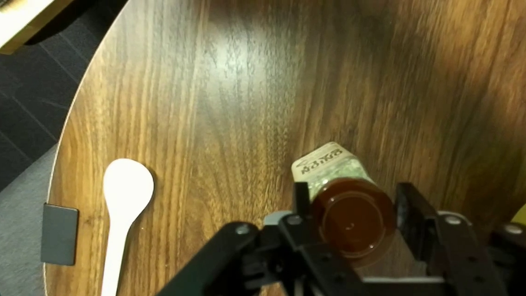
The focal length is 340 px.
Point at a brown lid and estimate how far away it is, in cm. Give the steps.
Pixel: (352, 204)
Opposite edges: (323, 188), (382, 240)
Size in the image = sqrt((382 - 323)^2 + (240 - 188)^2) = 79 px
Physical size: about 3.7 cm
Distance from the camera = focal length * physical size / size in the image = 340 * 3.7 / 79 = 15.9 cm
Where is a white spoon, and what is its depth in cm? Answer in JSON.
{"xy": [127, 175], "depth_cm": 26.4}
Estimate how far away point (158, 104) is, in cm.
26.3
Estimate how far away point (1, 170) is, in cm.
125.8
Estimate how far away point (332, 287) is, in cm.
8.4
